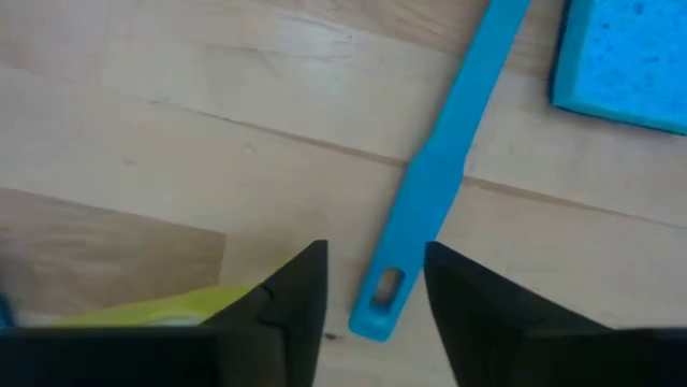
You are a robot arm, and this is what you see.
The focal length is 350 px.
1. How far ahead of the fingertips, along the approach axis, is the blue brush at (430, 204), in m?
about 0.038 m
2. Say whether the arm needs to shift left or right to align with the blue sponge at (629, 59).
right
3. In the image from the wrist camera, what shift lines the gripper up on the blue brush at (430, 204), in m?
0.025 m to the right, 0.001 m up
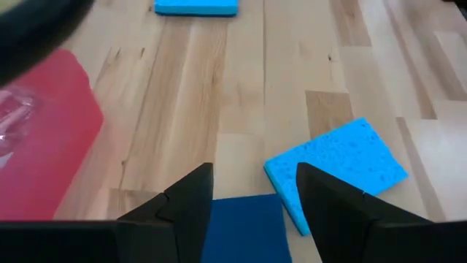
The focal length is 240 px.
4. How far ahead of the fingertips, along the approach axis, is the dark sponge at (244, 228), in m?
about 0.037 m
5. In the image from the wrist camera, what shift lines the gripper up on the dark sponge at (244, 228), in m?
0.003 m to the left, 0.064 m down
